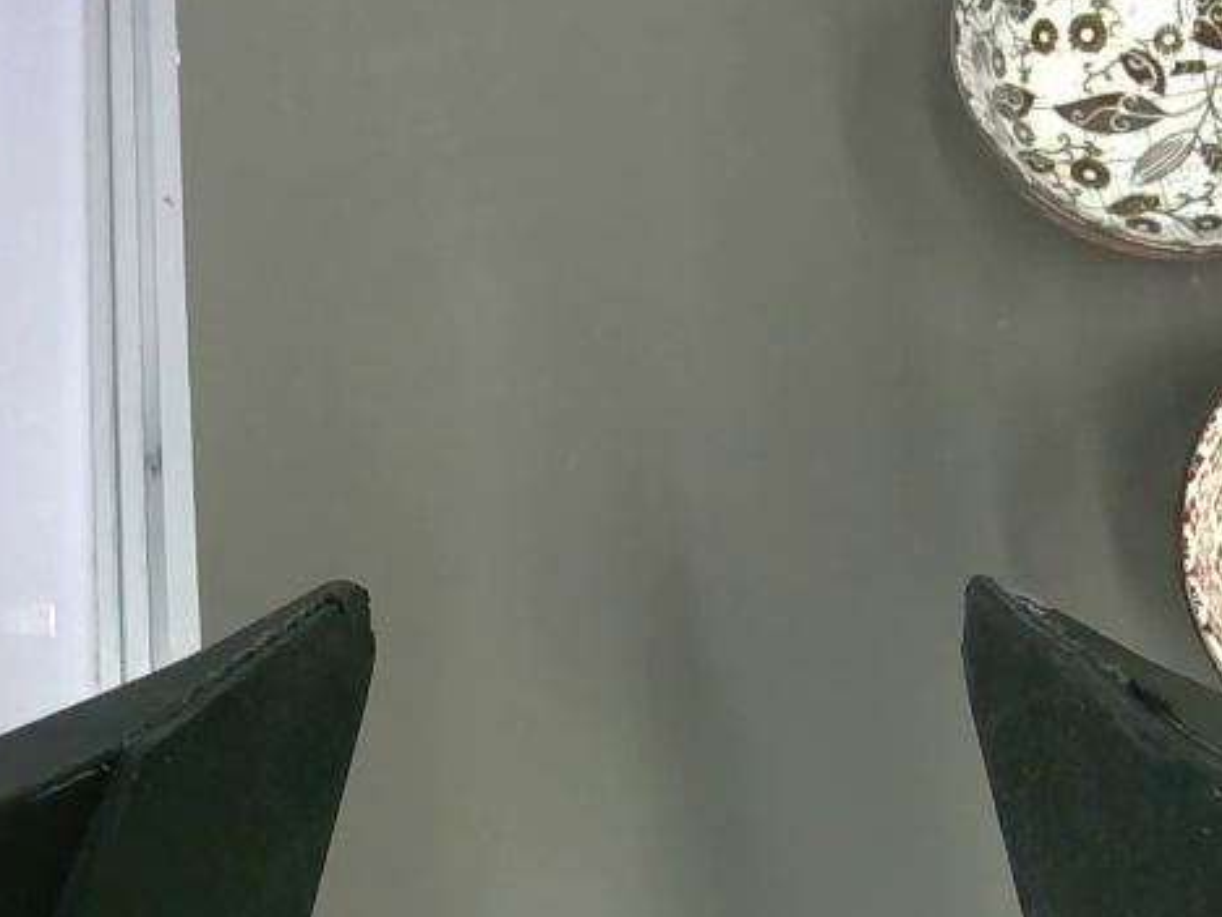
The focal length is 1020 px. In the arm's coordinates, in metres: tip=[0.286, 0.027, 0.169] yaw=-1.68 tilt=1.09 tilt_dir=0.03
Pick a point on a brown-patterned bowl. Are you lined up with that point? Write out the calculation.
Brown-patterned bowl: pixel (1220, 37)
Going straight down, the gripper lands at: (800, 643)
Gap right in the picture ≈ 0.121 m
Gap up in the picture ≈ 0.160 m
Picture right, in the arm's axes = (cos(yaw), sin(yaw)) = (cos(-1.68), sin(-1.68)) = (-0.109, -0.994)
Picture up, in the arm's axes = (-sin(yaw), cos(yaw)) = (0.994, -0.109)
Move = gap right × picture right + gap up × picture up = 0.121 × (-0.109, -0.994) + 0.160 × (0.994, -0.109) = (0.146, -0.138) m
New position = tip + move = (0.286, 0.027) + (0.146, -0.138) = (0.432, -0.111) m
Length of the move = √(0.146² + (-0.138)²) = 0.201 m
Lined up (within 0.02 m)? 0.201 ≥ 0.02, so no
